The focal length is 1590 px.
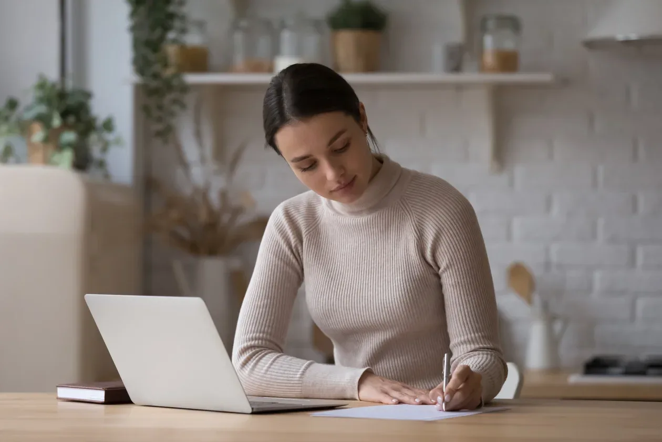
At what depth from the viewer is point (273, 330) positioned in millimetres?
2975

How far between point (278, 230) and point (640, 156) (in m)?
2.25

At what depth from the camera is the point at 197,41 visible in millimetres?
5173

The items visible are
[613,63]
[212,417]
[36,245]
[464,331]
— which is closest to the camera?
[212,417]

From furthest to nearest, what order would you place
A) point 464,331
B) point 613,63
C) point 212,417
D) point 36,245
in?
point 613,63 > point 36,245 > point 464,331 > point 212,417

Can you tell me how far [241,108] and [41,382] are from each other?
1431 mm

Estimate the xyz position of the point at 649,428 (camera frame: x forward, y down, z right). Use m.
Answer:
(2.00, 0.26, 0.40)

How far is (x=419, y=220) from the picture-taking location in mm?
2968

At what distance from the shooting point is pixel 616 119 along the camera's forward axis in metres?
5.09

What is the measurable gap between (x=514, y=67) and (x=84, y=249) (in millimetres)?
1517

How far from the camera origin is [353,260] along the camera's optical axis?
3048mm

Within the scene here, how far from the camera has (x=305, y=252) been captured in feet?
10.2

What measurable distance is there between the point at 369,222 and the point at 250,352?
0.36 meters

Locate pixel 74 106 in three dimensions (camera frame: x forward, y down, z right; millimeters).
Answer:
(4785, -346, -772)

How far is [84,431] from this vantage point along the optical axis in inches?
79.8

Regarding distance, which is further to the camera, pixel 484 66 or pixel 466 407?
pixel 484 66

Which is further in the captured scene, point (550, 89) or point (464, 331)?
point (550, 89)

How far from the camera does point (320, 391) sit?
270 cm

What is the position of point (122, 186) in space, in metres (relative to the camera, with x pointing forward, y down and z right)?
(4.95, -0.11, -0.65)

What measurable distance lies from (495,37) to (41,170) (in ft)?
5.07

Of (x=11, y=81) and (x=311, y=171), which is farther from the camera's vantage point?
(x=11, y=81)

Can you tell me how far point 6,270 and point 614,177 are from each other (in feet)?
6.54

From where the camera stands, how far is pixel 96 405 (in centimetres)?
248
